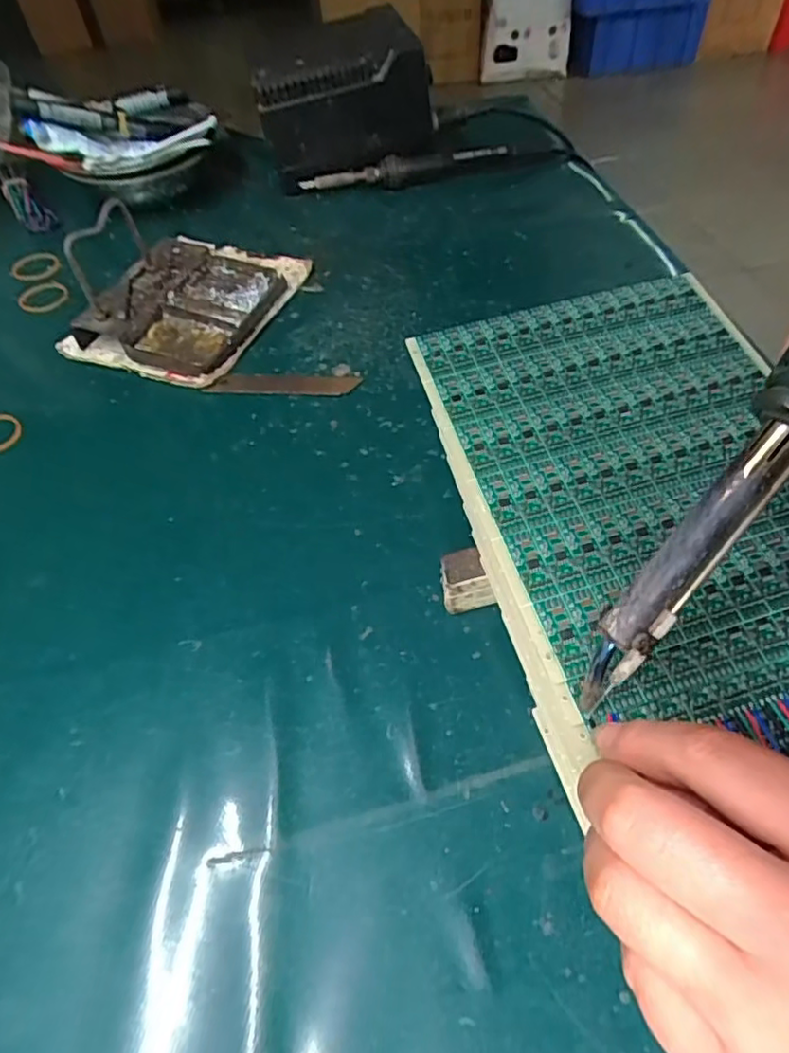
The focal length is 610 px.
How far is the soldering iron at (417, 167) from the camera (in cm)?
52.9
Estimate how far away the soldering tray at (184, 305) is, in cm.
42.0
